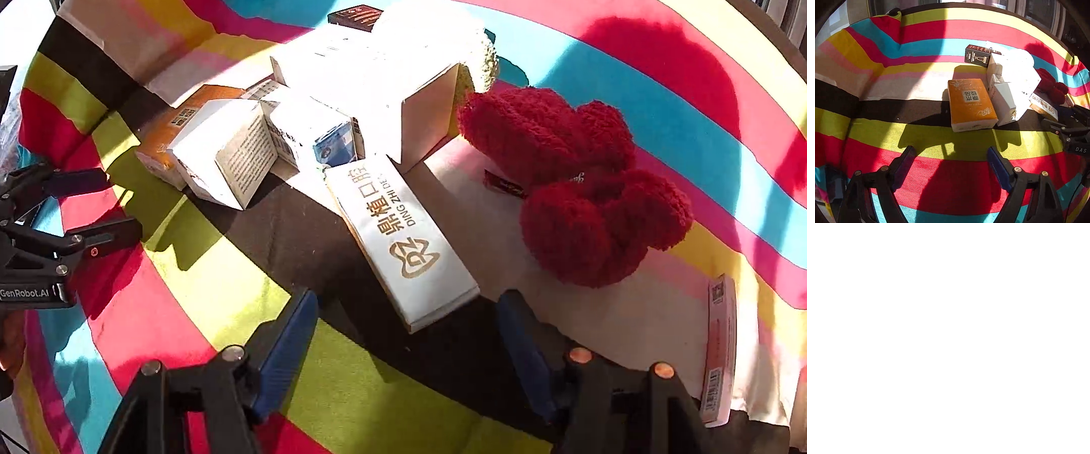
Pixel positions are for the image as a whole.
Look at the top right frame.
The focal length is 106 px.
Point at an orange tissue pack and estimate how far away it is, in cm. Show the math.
Location: (970, 104)
Edge pixels: (949, 106), (991, 102)
Apparent span = sqrt((991 - 949)**2 + (106 - 102)**2) = 42 px
Real span ~ 5.1 cm
Distance = focal length * real span / apparent span = 106 * 5.1 / 42 = 12.9 cm
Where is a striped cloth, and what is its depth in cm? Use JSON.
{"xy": [884, 106], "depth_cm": 15.7}
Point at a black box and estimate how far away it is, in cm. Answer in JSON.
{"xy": [978, 55], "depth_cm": 20.1}
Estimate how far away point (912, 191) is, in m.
0.09
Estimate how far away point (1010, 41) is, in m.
0.21
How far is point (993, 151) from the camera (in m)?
0.10
